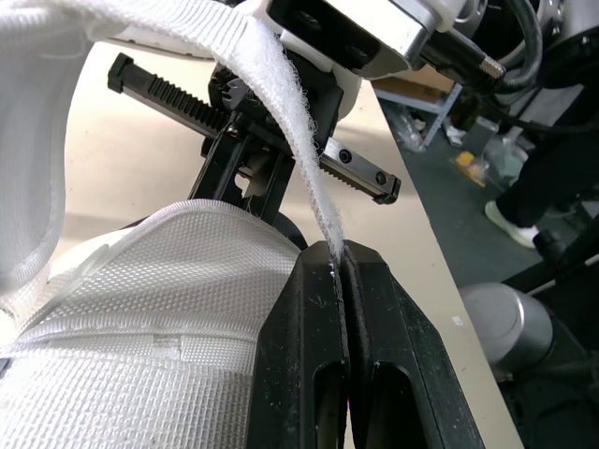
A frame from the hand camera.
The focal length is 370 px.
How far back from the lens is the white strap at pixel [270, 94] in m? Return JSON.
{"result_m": 0.074}
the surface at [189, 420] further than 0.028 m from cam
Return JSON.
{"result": true}
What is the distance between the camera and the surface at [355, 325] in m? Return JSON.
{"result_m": 0.066}
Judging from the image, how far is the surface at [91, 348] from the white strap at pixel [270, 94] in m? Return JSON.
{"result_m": 0.064}
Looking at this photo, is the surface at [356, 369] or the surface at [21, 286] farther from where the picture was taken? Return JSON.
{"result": "surface at [21, 286]"}
